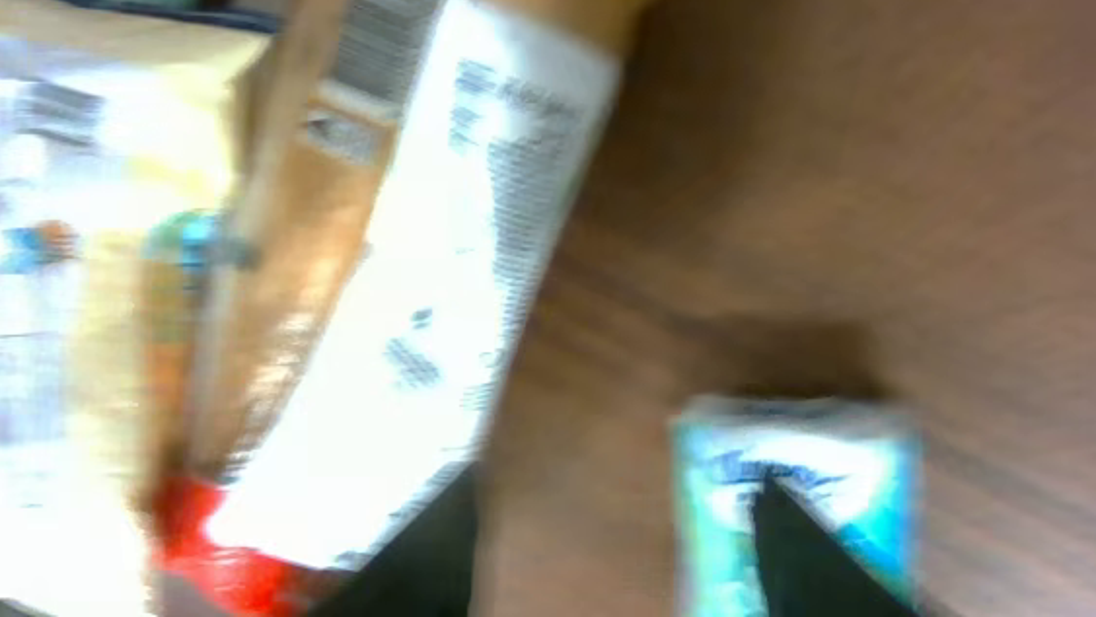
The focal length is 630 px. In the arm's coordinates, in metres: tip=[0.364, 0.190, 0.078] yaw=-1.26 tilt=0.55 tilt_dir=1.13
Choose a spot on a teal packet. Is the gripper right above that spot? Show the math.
Teal packet: pixel (834, 448)
Going straight down, the gripper lands at: (745, 374)
Error right in the picture ≈ 0.027 m
Error up in the picture ≈ -0.009 m
Picture right, in the arm's axes = (cos(yaw), sin(yaw)) = (cos(-1.26), sin(-1.26)) = (0.306, -0.952)
Picture up, in the arm's axes = (-sin(yaw), cos(yaw)) = (0.952, 0.306)
Move = error right × picture right + error up × picture up = 0.027 × (0.306, -0.952) + (-0.009) × (0.952, 0.306) = (0.000, -0.028) m
Goal = tip + move = (0.364, 0.190) + (0.000, -0.028) = (0.364, 0.162) m
Length of the move = √(0.000² + (-0.028)²) = 0.028 m
Lined up (within 0.02 m)? 0.028 ≥ 0.02, so no
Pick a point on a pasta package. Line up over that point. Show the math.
Pasta package: pixel (119, 119)
Going straight down, the gripper lands at: (745, 374)
Error right in the picture ≈ -0.152 m
Error up in the picture ≈ 0.068 m
Picture right, in the arm's axes = (cos(yaw), sin(yaw)) = (cos(-1.26), sin(-1.26)) = (0.306, -0.952)
Picture up, in the arm's axes = (-sin(yaw), cos(yaw)) = (0.952, 0.306)
Move = error right × picture right + error up × picture up = -0.152 × (0.306, -0.952) + 0.068 × (0.952, 0.306) = (0.018, 0.166) m
Goal = tip + move = (0.364, 0.190) + (0.018, 0.166) = (0.382, 0.356) m
Length of the move = √(0.018² + 0.166²) = 0.167 m
Lined up to begin with (within 0.02 m)? 0.167 ≥ 0.02, so no
